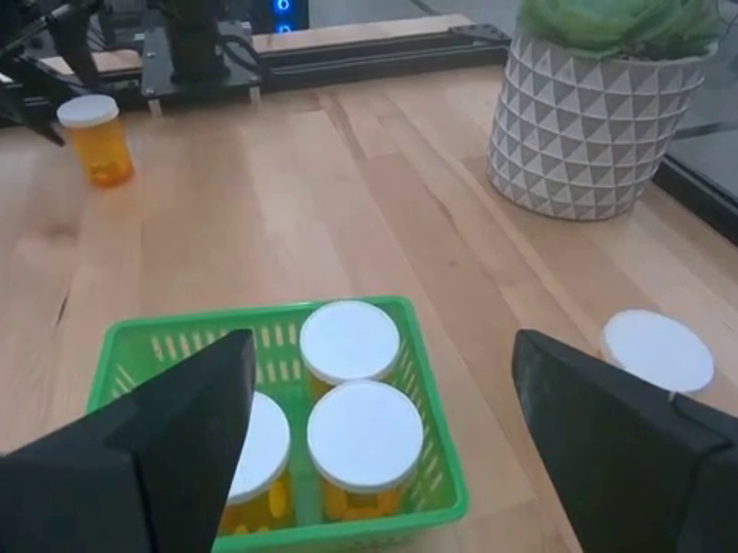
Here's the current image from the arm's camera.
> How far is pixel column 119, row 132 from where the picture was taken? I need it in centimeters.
40.7
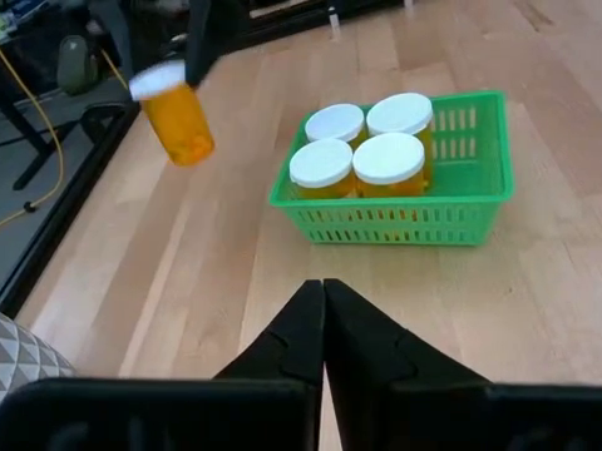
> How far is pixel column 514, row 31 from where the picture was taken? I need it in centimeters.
45.8
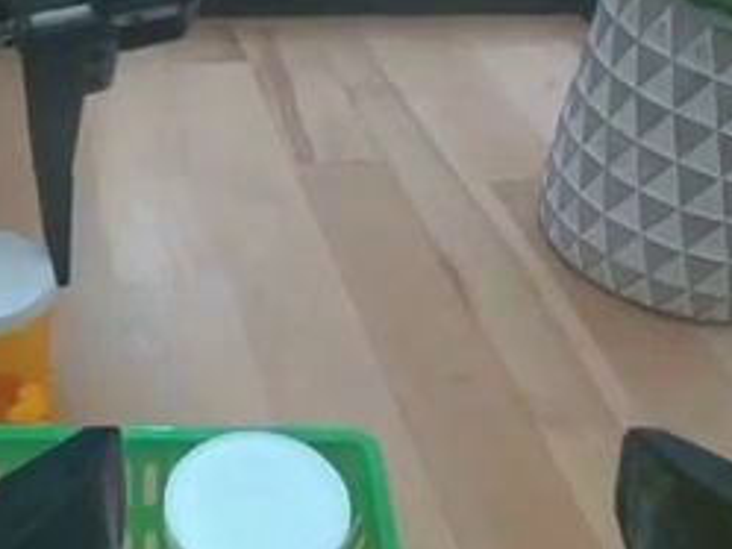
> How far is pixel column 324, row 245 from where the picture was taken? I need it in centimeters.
42.1
